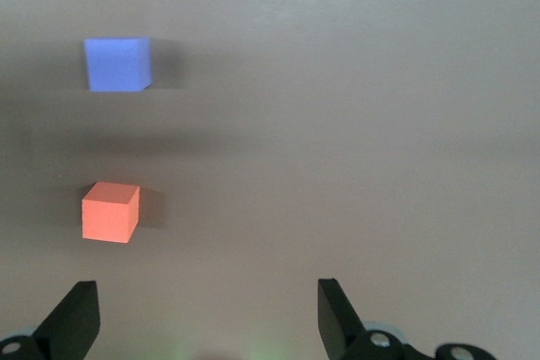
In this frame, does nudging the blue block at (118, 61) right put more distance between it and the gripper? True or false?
false
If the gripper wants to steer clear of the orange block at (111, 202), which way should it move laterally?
right
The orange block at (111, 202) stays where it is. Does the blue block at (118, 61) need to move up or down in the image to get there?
down
